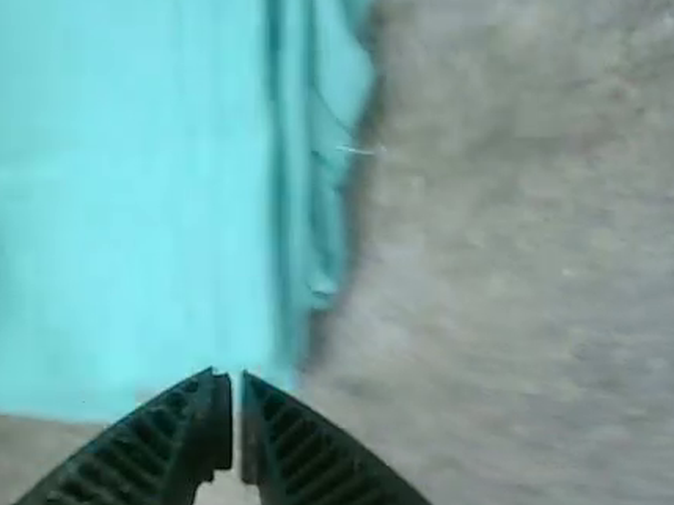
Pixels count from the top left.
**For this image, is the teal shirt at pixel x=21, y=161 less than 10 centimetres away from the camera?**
no

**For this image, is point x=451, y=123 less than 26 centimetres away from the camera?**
yes

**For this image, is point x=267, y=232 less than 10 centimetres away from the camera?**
no

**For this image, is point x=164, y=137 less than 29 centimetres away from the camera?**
yes

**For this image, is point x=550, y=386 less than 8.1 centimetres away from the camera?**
no

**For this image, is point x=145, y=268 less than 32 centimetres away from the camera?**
yes

